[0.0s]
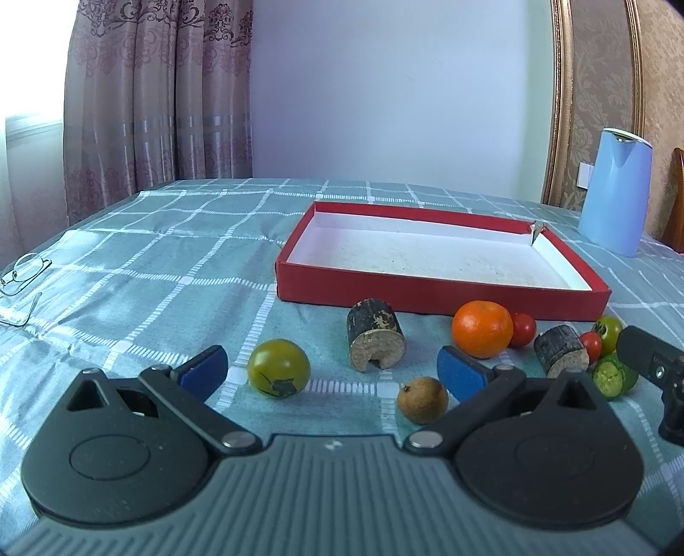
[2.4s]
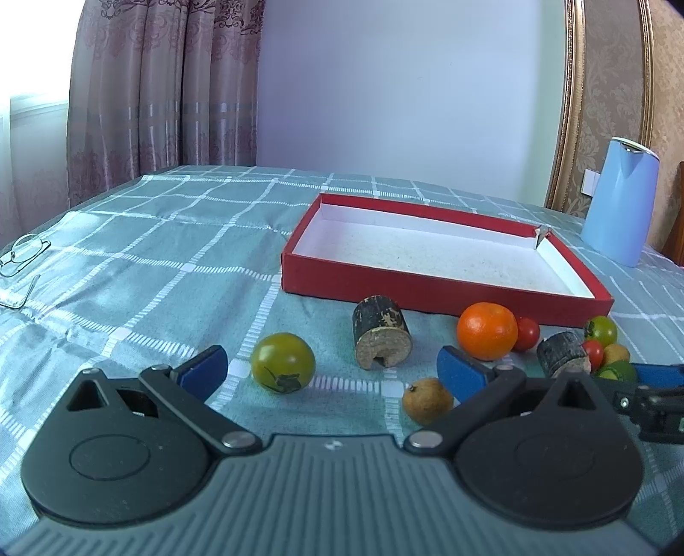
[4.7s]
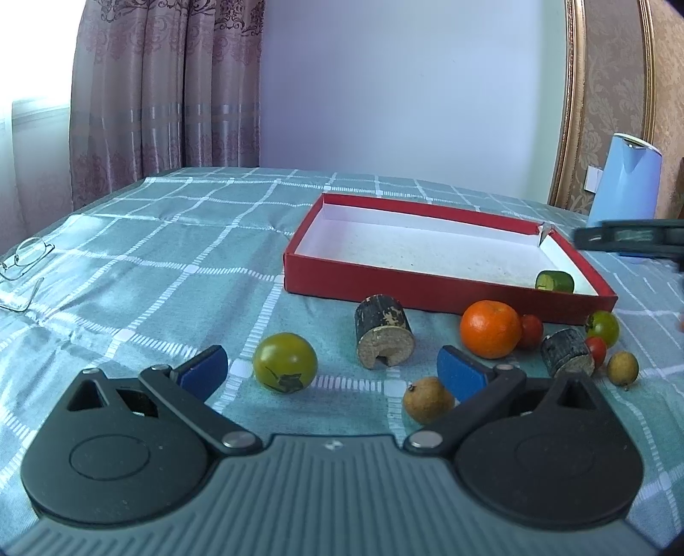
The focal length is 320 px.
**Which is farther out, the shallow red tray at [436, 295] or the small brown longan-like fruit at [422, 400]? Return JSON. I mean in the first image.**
{"result": "shallow red tray"}

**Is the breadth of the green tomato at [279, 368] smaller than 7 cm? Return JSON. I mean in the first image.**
{"result": true}

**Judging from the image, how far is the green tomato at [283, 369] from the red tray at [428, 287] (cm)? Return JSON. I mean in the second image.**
{"result_cm": 12.3}

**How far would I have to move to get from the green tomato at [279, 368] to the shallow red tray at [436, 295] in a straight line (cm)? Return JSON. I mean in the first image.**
{"result_cm": 13.1}

